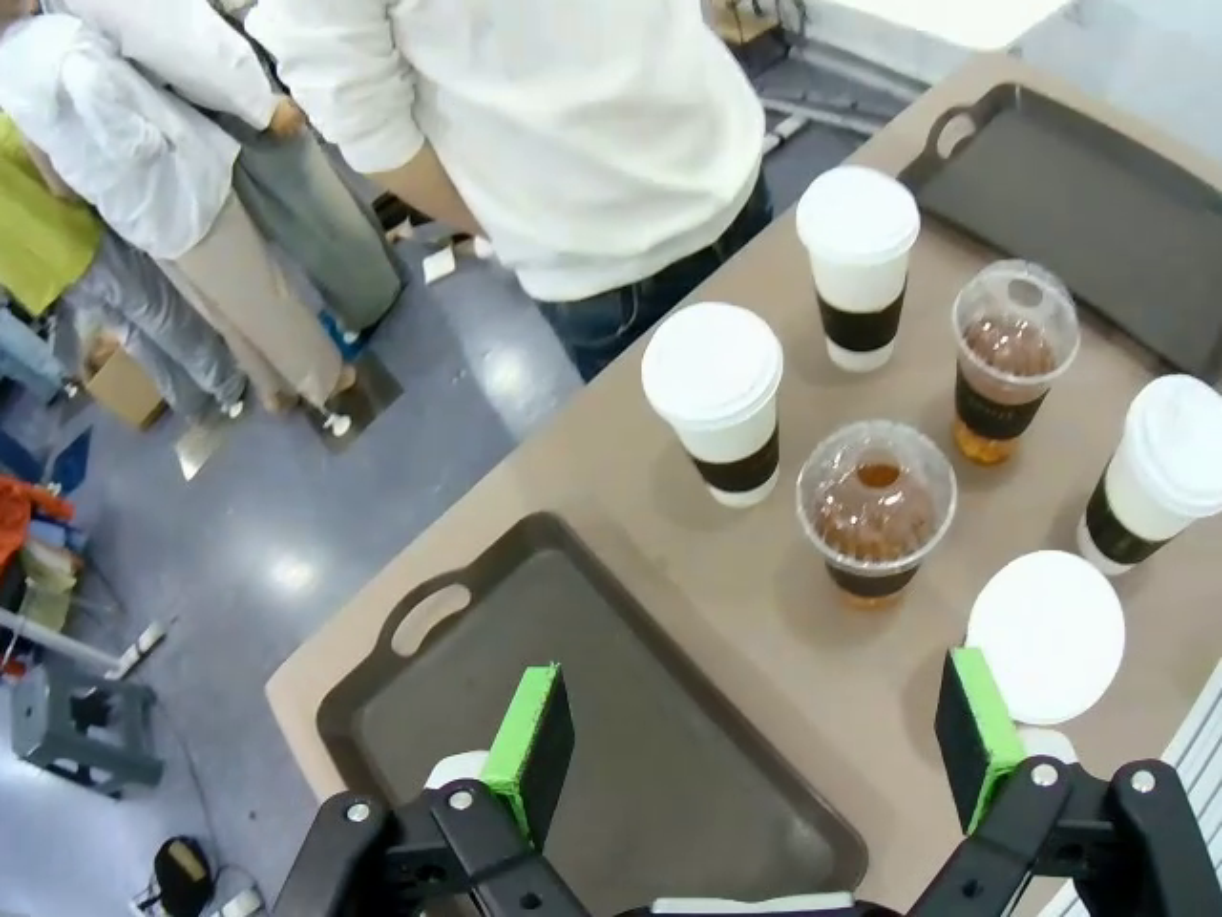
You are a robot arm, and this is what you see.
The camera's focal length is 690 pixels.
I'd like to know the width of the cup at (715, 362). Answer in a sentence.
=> Edge to edge, the cup at (715, 362) spans 83 mm.
